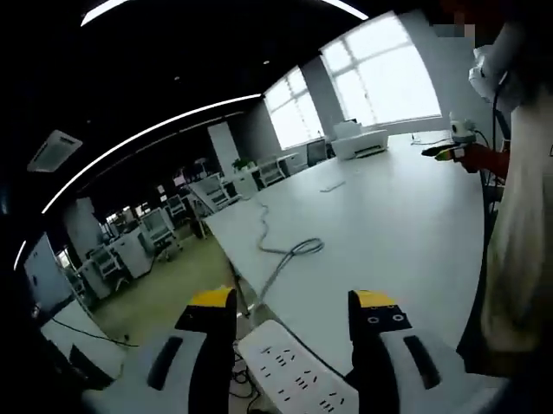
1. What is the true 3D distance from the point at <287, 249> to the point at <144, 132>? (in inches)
157.0 in
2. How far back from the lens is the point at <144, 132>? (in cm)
277.8 cm
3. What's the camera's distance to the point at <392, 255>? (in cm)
25.8 cm
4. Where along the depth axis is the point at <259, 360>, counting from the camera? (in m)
0.164 m
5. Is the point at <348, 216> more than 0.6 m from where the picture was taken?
No
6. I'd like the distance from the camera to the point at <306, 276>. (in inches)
12.0 in
